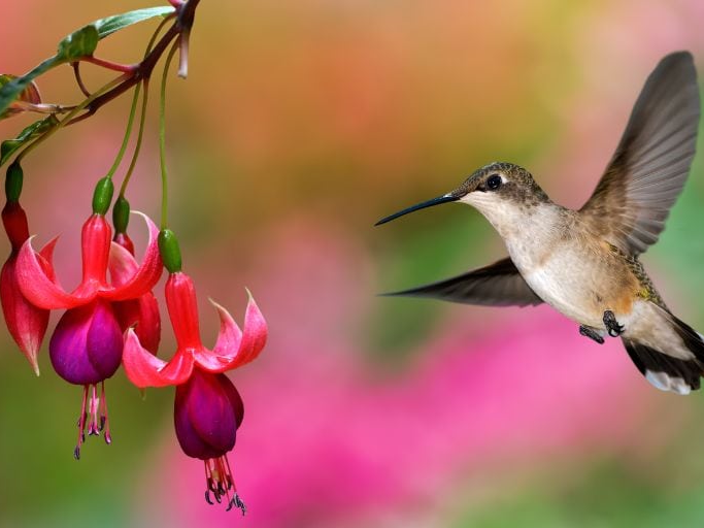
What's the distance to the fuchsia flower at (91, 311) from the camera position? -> 36.0 centimeters.
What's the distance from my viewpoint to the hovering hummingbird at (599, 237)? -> 39.0 centimeters.
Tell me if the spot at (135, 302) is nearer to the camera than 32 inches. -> Yes.
